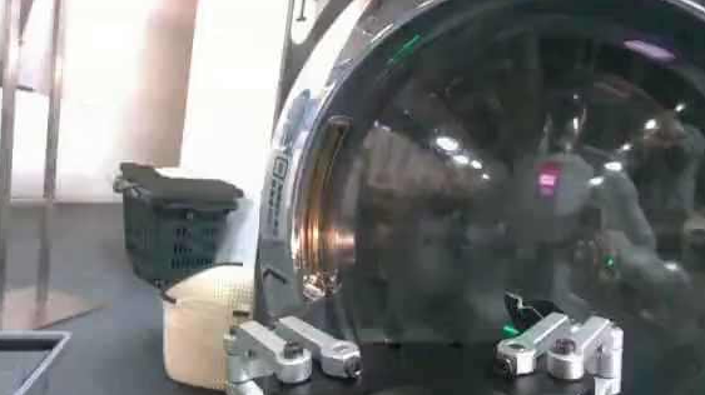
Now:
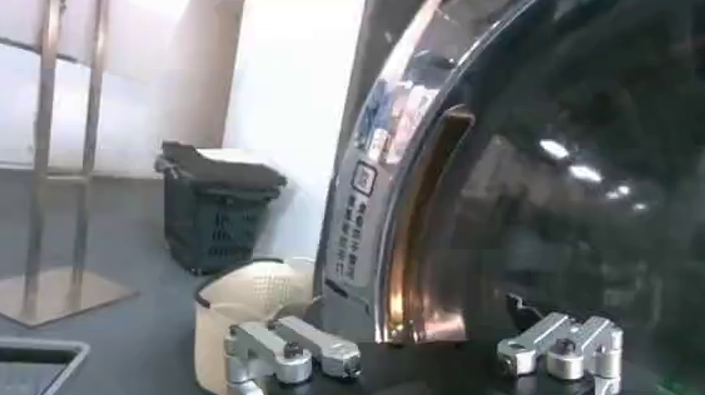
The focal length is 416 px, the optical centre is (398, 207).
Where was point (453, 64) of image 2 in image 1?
[334, 85]
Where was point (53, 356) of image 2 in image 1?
[35, 344]
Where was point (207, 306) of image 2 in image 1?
[173, 303]
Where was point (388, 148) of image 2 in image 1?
[295, 142]
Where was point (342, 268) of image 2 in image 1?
[271, 231]
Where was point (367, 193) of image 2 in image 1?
[282, 177]
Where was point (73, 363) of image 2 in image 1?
[56, 348]
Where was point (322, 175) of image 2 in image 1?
hidden
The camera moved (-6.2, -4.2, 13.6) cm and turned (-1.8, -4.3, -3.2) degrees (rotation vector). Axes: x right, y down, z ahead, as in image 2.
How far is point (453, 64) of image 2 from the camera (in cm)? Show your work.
Same point in image 1: (334, 85)
Lens distortion: small
Without the rotation = (334, 85) rotated by (1.8, 4.3, 3.2) degrees = (372, 69)
Disparity in x = 372 - 453 = -81 px
Pixels from centre = 372 - 398 = -26 px
Depth = (focal length * move right - pixels from centre * move ahead) / disparity = (416 * (-6.2) - (-26) * 13.6) / (-81) = (-2579.2 - (-353.6)) / (-81) = -2225.6 / (-81) = 27.5 cm
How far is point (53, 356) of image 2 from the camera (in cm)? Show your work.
Same point in image 1: (35, 344)
Lens distortion: small
Without the rotation = (35, 344) rotated by (1.8, 4.3, 3.2) degrees = (83, 304)
Disparity in y = 304 - 356 = -52 px
Pixels from centre = 304 - 207 = 97 px
Depth = (focal length * move down - pixels from centre * move ahead) / disparity = (416 * (-4.2) - 97 * 13.6) / (-52) = (-1747.2 - 1319.2) / (-52) = -3066.4 / (-52) = 59.0 cm
